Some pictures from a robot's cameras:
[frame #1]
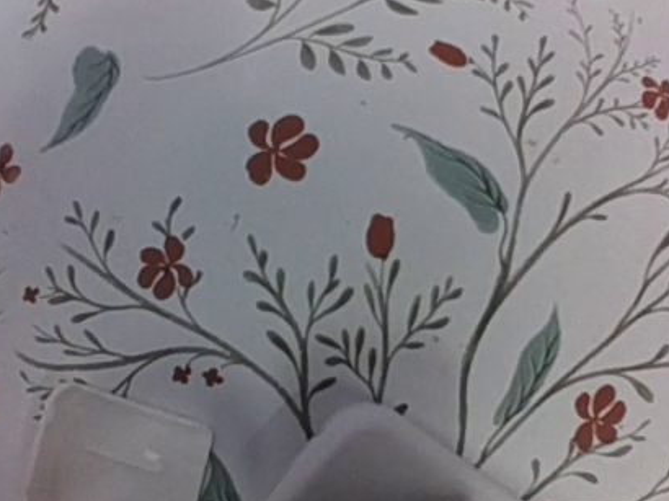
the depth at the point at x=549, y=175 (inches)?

about 4.9 inches

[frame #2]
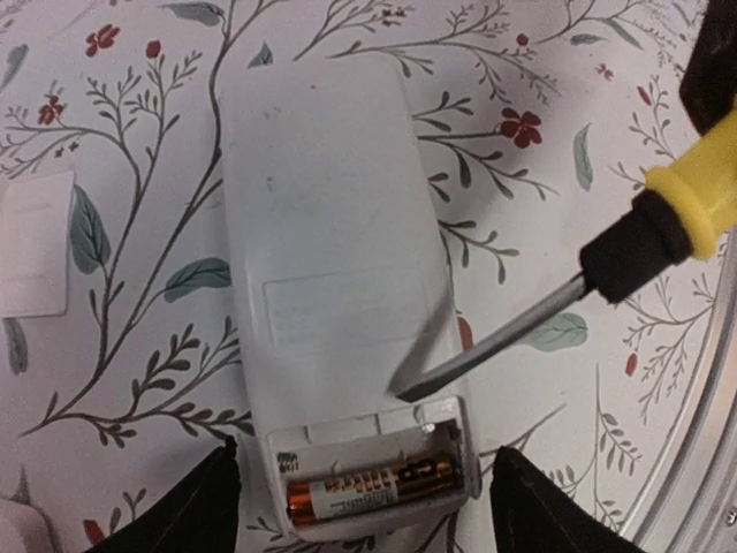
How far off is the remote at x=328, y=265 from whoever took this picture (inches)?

about 3.6 inches

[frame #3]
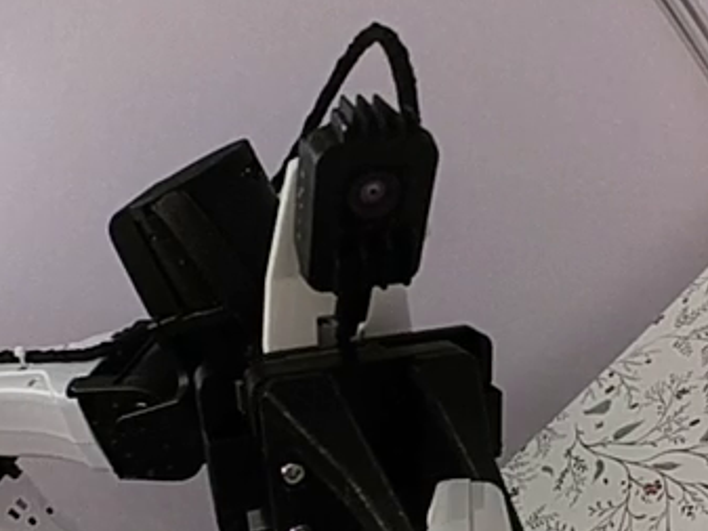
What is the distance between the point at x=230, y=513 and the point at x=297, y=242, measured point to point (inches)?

about 3.6 inches

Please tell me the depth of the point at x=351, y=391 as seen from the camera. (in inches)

about 8.4 inches

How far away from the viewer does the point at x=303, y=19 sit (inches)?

about 26.6 inches

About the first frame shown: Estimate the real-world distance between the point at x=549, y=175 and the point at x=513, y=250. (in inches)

about 0.8 inches

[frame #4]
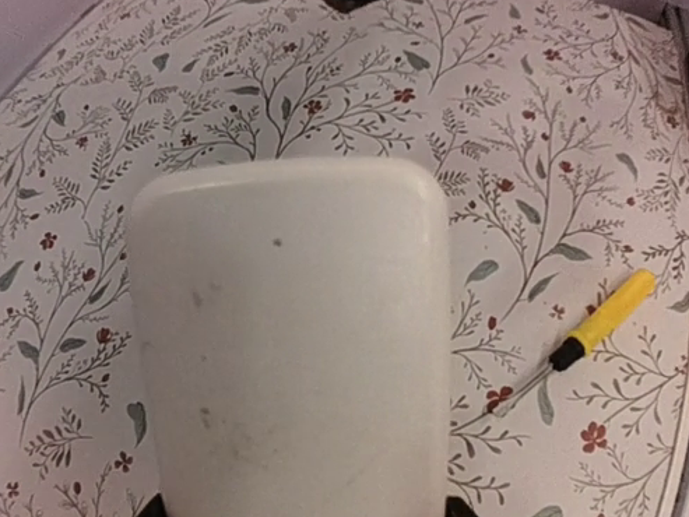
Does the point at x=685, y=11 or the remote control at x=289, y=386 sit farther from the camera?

the point at x=685, y=11

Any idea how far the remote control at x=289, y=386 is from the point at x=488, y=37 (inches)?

about 17.4 inches

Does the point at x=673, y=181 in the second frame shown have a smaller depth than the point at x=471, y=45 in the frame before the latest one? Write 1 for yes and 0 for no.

1

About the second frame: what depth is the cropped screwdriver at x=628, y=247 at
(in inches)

about 2.2 inches

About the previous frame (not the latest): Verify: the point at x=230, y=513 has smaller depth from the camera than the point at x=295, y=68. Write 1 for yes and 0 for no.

1

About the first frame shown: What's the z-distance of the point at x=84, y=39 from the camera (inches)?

about 4.8 inches

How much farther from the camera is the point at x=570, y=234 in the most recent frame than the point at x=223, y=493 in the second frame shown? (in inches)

8.8 inches

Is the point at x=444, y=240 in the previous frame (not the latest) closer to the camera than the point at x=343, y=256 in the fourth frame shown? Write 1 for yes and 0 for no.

0

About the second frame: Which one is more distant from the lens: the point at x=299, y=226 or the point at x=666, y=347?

the point at x=666, y=347

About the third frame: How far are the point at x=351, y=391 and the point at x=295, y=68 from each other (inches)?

about 20.6 inches

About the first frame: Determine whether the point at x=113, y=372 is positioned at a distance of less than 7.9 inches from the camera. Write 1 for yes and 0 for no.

1

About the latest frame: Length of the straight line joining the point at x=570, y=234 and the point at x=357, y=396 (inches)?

about 11.2 inches

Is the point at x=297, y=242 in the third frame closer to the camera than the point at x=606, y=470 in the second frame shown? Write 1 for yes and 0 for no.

0

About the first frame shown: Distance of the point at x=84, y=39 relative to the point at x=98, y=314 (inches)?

about 2.7 inches

